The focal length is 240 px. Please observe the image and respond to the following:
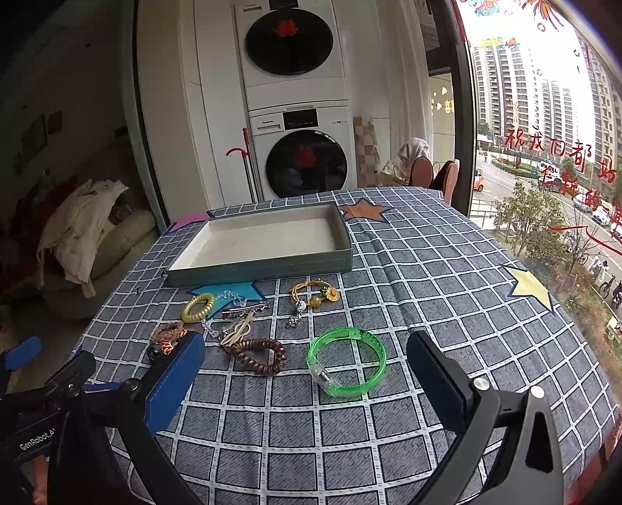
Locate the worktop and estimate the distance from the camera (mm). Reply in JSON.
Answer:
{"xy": [427, 271], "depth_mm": 314}

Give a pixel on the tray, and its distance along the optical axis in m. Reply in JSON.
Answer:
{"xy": [264, 267], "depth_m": 0.333}

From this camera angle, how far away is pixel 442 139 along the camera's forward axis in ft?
4.116

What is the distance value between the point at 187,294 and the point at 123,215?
1133 mm

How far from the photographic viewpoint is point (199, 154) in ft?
3.465

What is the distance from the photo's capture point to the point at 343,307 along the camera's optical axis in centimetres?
28.0

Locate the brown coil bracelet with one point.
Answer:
(259, 356)

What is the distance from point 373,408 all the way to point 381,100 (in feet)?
5.584

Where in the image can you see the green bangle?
[346,361]

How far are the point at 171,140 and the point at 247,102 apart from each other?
49.5cm

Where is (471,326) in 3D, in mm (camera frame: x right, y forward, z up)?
(192, 219, -70)

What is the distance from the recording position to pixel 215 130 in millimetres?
1215

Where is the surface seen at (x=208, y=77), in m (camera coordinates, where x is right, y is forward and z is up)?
(-0.571, 1.013, 1.126)

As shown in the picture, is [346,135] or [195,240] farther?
[346,135]

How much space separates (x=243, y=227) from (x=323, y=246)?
0.690ft

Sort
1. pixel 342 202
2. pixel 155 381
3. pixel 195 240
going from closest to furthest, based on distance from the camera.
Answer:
pixel 155 381 < pixel 195 240 < pixel 342 202

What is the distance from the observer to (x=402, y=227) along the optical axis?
17.22 inches

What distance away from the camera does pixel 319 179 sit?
1406 millimetres

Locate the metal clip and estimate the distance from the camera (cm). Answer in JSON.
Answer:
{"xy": [245, 309], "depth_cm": 28.5}

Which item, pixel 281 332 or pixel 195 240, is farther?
pixel 195 240

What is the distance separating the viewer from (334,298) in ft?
0.961

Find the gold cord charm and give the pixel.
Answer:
(313, 297)

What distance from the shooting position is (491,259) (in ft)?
1.018
